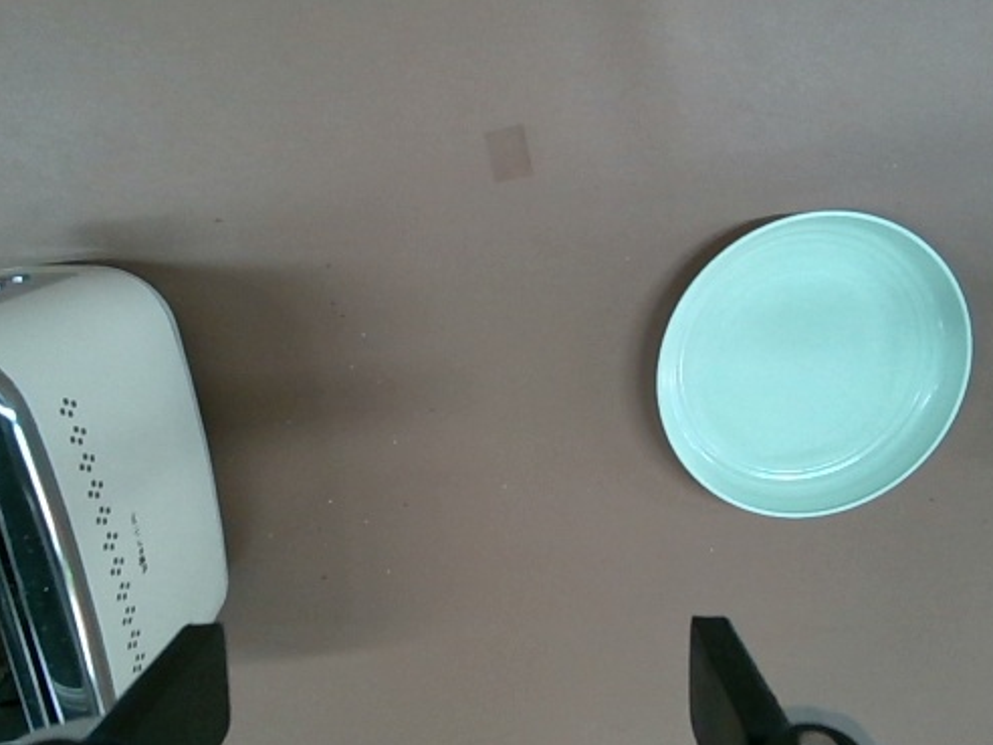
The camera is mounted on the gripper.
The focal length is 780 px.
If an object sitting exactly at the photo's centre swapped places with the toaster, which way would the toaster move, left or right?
right
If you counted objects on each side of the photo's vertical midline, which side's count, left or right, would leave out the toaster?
right
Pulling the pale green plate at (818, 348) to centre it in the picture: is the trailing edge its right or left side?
right
